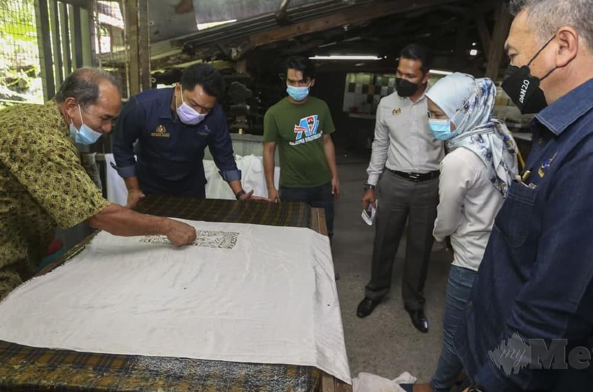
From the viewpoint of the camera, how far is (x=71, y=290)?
138 cm

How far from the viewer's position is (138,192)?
2.44m

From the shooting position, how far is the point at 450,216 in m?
1.71

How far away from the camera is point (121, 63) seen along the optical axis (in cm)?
376

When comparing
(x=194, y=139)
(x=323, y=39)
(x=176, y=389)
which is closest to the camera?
(x=176, y=389)

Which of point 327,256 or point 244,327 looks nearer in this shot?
point 244,327

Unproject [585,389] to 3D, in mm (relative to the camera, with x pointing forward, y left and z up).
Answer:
(906, -710, -476)

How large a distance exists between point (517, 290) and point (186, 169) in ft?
7.01

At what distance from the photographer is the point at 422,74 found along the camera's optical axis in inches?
92.5

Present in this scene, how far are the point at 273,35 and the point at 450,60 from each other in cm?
384

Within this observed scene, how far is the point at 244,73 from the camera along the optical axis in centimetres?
496

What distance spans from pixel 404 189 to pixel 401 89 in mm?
648

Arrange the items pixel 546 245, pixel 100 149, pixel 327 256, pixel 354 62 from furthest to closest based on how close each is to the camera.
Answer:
pixel 354 62 → pixel 100 149 → pixel 327 256 → pixel 546 245

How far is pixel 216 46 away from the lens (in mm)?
4754

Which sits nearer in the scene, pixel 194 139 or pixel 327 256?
pixel 327 256

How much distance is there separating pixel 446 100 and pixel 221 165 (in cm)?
159

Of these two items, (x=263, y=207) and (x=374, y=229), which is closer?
(x=263, y=207)

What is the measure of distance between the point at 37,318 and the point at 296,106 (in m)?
2.15

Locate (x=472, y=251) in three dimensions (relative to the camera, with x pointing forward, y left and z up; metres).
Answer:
(1.69, -0.79, -0.25)

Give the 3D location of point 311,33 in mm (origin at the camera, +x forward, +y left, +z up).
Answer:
(5347, -209, 2278)

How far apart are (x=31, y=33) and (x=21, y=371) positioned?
276cm

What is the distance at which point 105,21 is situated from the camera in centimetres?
359

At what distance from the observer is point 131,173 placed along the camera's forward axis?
8.12 ft
